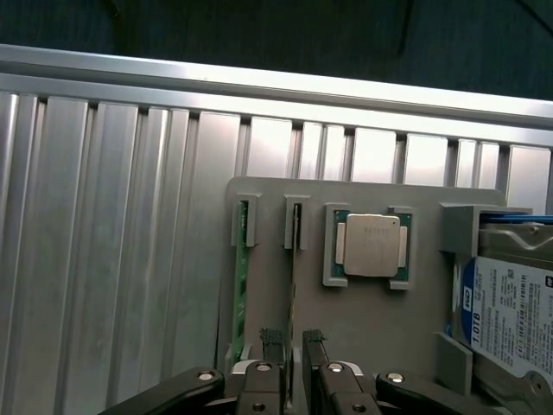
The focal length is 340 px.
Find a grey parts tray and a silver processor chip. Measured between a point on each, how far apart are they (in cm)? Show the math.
Grey parts tray: pixel (378, 328), depth ~ 24.9 cm
Silver processor chip: pixel (371, 246), depth ~ 23.6 cm
Gap in the image plane ~ 6.2 cm
Depth gap = 24.9 - 23.6 = 1.3 cm
Straight-line distance = sqrt(gap in the image plane**2 + depth gap**2) = sqrt(6.2**2 + 1.3**2) = 6.3 cm
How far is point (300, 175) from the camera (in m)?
0.258
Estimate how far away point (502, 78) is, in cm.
113.5
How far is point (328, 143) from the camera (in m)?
0.259
